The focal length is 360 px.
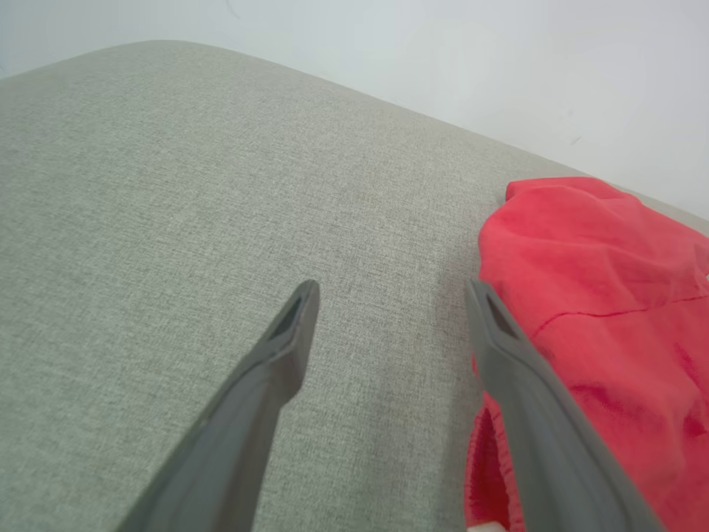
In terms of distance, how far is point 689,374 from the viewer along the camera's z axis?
175 mm

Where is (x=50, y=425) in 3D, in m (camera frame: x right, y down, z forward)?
(-0.109, 0.057, 0.130)

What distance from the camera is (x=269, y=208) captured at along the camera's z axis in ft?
0.709

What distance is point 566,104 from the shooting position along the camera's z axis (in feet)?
1.766

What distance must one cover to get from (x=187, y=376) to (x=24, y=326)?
0.225 feet

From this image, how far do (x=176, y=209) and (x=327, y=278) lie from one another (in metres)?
0.090

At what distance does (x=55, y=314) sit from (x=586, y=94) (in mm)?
673

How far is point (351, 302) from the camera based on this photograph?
7.20 inches

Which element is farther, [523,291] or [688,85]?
[688,85]

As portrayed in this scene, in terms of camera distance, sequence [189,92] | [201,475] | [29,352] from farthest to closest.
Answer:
1. [189,92]
2. [29,352]
3. [201,475]

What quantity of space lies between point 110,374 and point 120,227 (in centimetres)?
7.9

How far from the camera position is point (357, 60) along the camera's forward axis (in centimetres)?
56.7

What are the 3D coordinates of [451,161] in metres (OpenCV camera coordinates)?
(0.087, -0.093, 0.314)

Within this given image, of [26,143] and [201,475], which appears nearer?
[201,475]

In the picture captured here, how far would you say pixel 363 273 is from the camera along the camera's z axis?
7.74 inches

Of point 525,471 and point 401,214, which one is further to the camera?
point 401,214

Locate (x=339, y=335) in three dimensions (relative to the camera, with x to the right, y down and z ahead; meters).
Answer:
(-0.007, 0.033, 0.170)

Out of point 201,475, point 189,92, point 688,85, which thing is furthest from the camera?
point 688,85

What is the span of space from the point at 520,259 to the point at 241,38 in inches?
23.74

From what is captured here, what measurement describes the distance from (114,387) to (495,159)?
0.346 m

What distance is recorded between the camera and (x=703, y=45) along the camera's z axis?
45.2 cm

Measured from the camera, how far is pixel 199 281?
0.175 m

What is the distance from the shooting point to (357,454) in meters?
0.141
